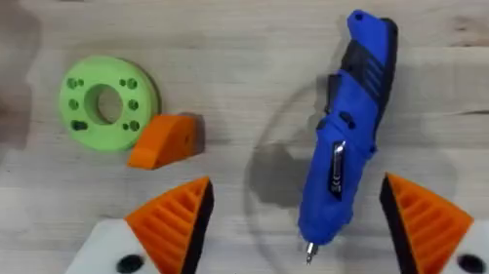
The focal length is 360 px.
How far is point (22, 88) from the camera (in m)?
0.354
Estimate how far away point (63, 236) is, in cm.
37.6
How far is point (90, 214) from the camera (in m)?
0.370
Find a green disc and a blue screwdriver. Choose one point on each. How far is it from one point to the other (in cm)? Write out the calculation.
Green disc: at (106, 101), depth ~ 34.9 cm
Blue screwdriver: at (346, 170), depth ~ 30.4 cm
Gap in the image plane ~ 23.7 cm
Depth gap = 34.9 - 30.4 = 4.5 cm
Straight-line distance = sqrt(gap in the image plane**2 + depth gap**2) = sqrt(23.7**2 + 4.5**2) = 24.1 cm
